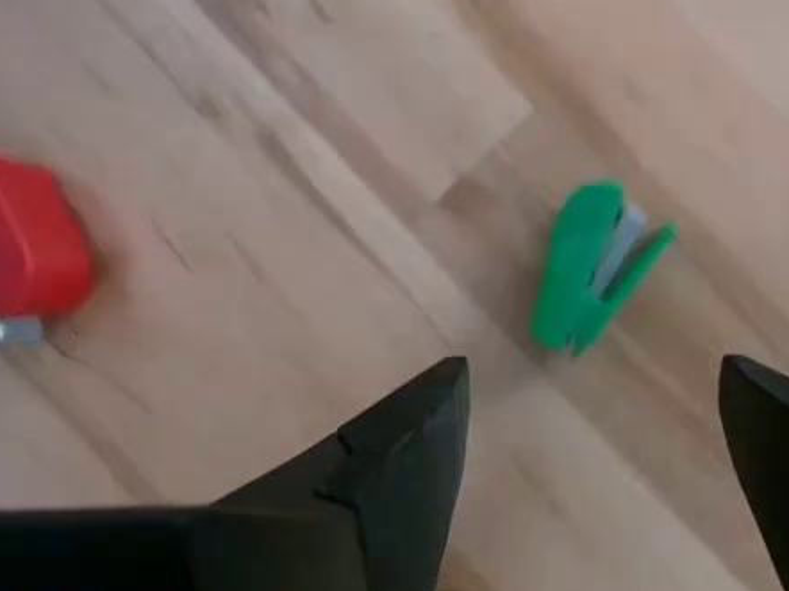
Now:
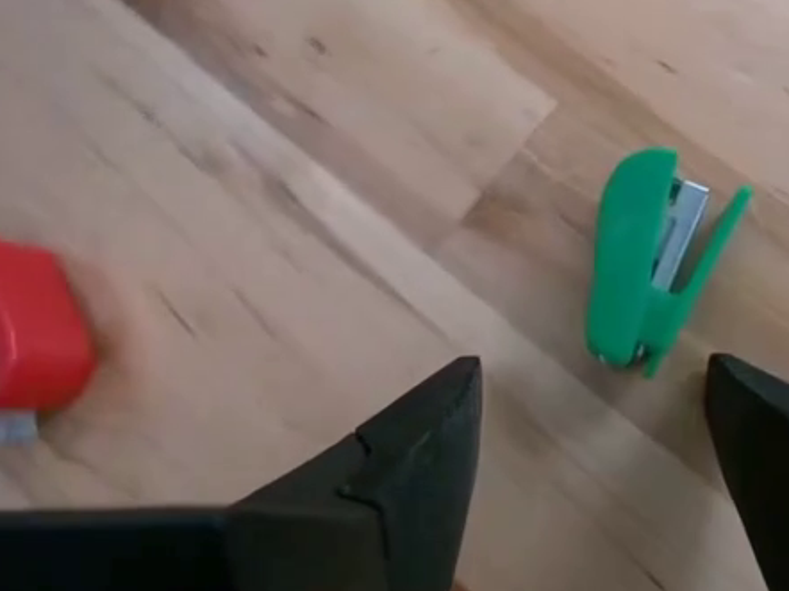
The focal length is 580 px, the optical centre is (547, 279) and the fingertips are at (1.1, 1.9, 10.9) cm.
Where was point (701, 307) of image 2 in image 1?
[623, 306]
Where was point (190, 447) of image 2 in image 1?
[182, 362]
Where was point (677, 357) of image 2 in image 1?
[599, 345]
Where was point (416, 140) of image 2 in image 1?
[405, 122]
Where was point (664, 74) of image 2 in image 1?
[631, 100]
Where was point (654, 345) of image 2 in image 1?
[582, 337]
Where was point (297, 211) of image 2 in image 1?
[290, 169]
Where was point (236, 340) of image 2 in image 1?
[229, 277]
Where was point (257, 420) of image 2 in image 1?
[245, 352]
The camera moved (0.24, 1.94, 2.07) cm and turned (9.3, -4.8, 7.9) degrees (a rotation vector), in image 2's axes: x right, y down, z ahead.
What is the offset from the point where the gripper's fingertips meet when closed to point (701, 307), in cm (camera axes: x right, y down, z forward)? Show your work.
Same point in image 1: (623, 306)
Lens distortion: small
Corrected for the turn = (623, 306) rotated by (-9.3, 4.8, -7.9) degrees = (685, 388)
Shift in y = 388 − 307 = 81 px
Pixels from centre = 388 − 279 = 109 px
Depth = (focal length × move down − pixels from centre × move ahead) / shift = (580 × 1.94 − 109 × 2.07) / 81 = (1125.2 − 225.63) / 81 = 899.57 / 81 = 11.1 cm
Right of the camera = (x − centre x) × depth / focal length = (701 − 547) × 11.1 / 580 = 2.9 cm
Down from the camera = (y − centre y) × depth / focal length = (307 − 279) × 11.1 / 580 = 0.5 cm
From the fingertips = (right, down, depth) − fingertips = (2.9, 0.5, 11.1) − (1.1, 1.9, 10.9) = (1.8, -1.4, 0.2) cm
Between the fingers? maybe
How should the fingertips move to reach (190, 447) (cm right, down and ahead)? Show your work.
Same point in image 1: (182, 362)
Lens distortion: small
Corrected for the turn = (182, 362) rotated by (-9.3, 4.8, -7.9) degrees = (254, 501)
Shift in x = 254 − 190 = 64 px
Pixels from centre = 254 − 547 = -293 px
Depth = (focal length × move right − pixels from centre × move ahead) / shift = (580 × 0.24 − (-293) × 2.07) / 64 = (139.2 − (-606.51)) / 64 = 745.71 / 64 = 11.7 cm
Right of the camera = (x − centre x) × depth / focal length = (190 − 547) × 11.7 / 580 = -7.2 cm
Down from the camera = (y − centre y) × depth / focal length = (447 − 279) × 11.7 / 580 = 3.4 cm
From the fingertips = (right, down, depth) − fingertips = (-7.2, 3.4, 11.7) − (1.1, 1.9, 10.9) = (-8.3, 1.5, 0.8) cm
Between the fingers? no
